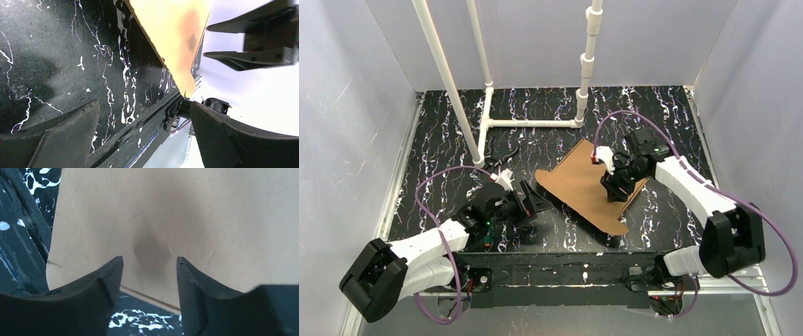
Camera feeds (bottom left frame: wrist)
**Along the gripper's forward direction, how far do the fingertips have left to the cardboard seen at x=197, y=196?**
4.5 centimetres

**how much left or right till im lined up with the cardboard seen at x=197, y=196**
Right: 4.3 centimetres

